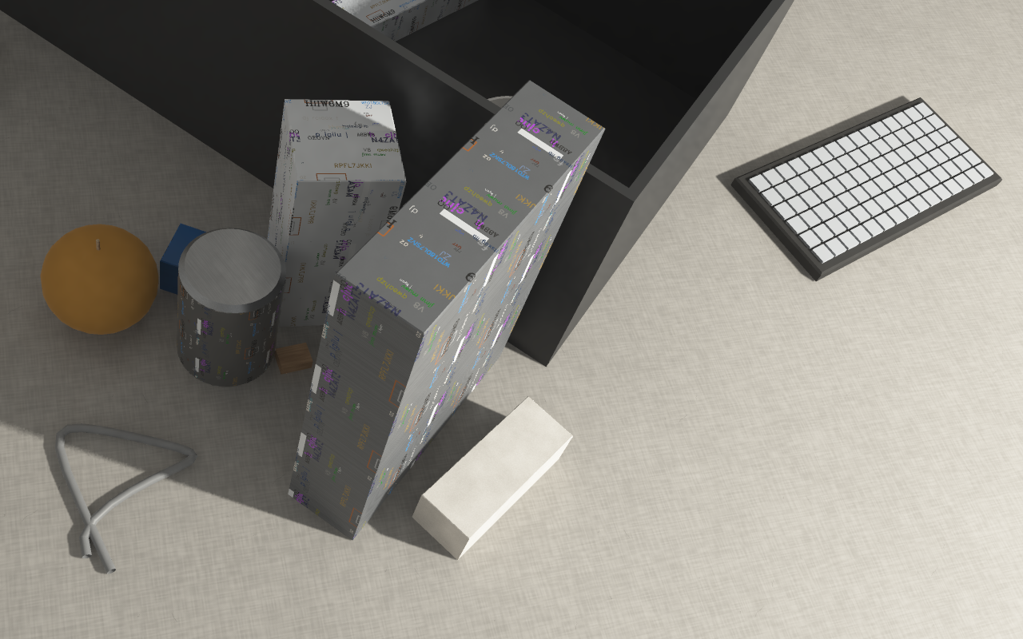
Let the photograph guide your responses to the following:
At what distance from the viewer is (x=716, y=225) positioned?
108.7 centimetres

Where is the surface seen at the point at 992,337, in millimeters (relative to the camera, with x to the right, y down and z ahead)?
(469, 18, 1097)

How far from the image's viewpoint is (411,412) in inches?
27.93

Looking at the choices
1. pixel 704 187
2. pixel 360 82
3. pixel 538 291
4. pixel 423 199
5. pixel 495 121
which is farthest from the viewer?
pixel 704 187

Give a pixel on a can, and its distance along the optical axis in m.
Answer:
(228, 306), 0.772 m

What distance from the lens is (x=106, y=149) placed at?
0.955m

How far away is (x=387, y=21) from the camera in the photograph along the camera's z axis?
1.074 m

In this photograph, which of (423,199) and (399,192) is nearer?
(423,199)

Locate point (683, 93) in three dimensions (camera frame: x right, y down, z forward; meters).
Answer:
(0.180, -0.237, 1.178)

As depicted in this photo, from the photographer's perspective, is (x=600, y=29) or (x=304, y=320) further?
(x=600, y=29)

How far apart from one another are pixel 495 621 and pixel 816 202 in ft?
1.804

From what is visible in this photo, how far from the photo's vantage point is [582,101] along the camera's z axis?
113.2 centimetres

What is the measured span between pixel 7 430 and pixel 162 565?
151mm

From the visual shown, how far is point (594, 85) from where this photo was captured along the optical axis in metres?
1.150

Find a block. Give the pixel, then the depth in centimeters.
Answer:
[491,477], 82.9 centimeters

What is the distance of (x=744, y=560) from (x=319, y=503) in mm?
338

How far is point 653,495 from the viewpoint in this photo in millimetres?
902

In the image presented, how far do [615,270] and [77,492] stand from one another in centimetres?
49.3

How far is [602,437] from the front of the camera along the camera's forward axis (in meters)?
0.920
